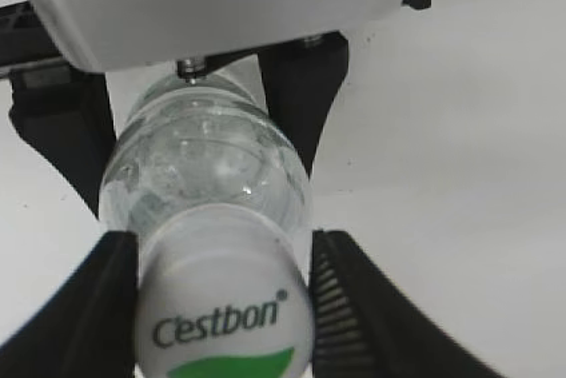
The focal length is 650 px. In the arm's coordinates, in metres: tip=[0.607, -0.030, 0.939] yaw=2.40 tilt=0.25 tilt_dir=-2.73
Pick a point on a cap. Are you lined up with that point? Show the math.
Cap: at (219, 330)
Going straight down, the gripper lands at: (227, 281)
Error right in the image ≈ -0.004 m
Error up in the image ≈ 0.000 m
Image right, in the arm's axes = (cos(yaw), sin(yaw)) = (cos(2.40), sin(2.40)) = (-0.737, 0.675)
Image up, in the arm's axes = (-sin(yaw), cos(yaw)) = (-0.675, -0.737)
Move = error right × image right + error up × image up = -0.004 × (-0.737, 0.675) + 0.000 × (-0.675, -0.737) = (0.003, -0.003) m
New position = tip + move = (0.607, -0.030) + (0.003, -0.003) = (0.610, -0.033) m
Length of the move = √(0.003² + (-0.003)²) = 0.004 m
Lined up (within 0.02 m)? 0.004 < 0.02, so yes
